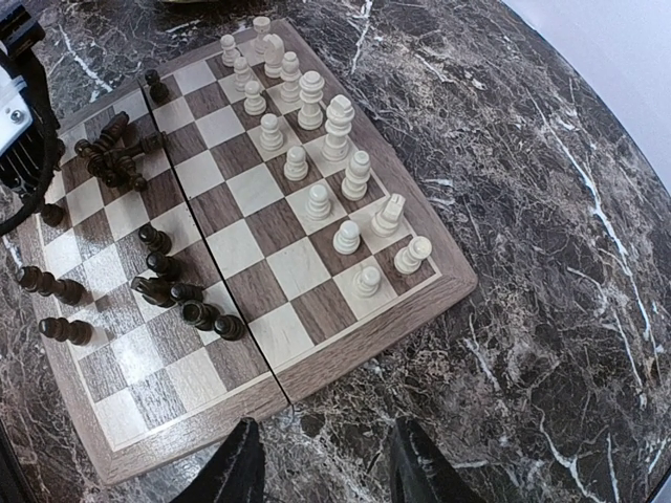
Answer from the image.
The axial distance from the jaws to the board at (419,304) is 120 mm.
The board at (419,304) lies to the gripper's right.
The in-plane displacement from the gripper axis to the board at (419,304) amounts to 58 mm to the right and 35 mm down.
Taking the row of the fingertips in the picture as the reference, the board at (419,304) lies above it.
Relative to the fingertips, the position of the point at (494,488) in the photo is lower.
